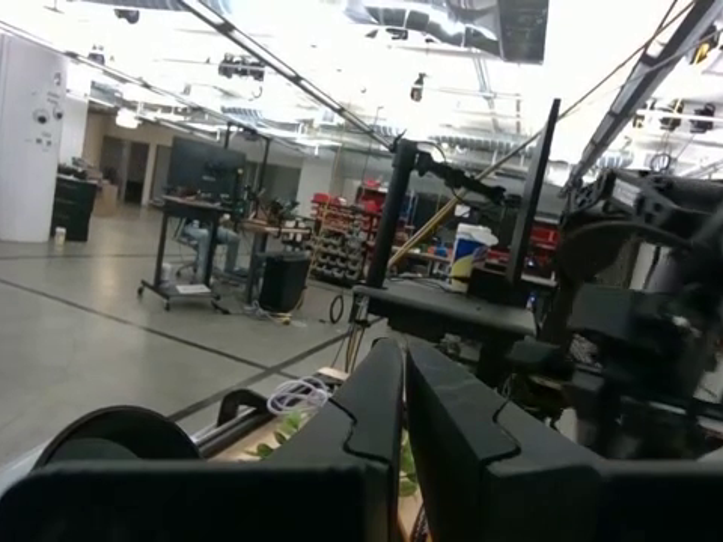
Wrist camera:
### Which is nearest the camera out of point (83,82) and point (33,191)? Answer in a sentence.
Point (33,191) is in front.

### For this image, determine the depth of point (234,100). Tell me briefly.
Depth: 5.10 m.

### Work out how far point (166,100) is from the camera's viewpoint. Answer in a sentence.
The depth is 5.10 m.

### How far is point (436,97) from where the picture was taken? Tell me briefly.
Maybe 4.86 m.

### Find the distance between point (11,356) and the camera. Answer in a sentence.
The depth is 2.45 m.

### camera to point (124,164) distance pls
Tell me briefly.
Estimated at 5.30 m.

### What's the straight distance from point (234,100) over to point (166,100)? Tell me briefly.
Around 0.72 m.

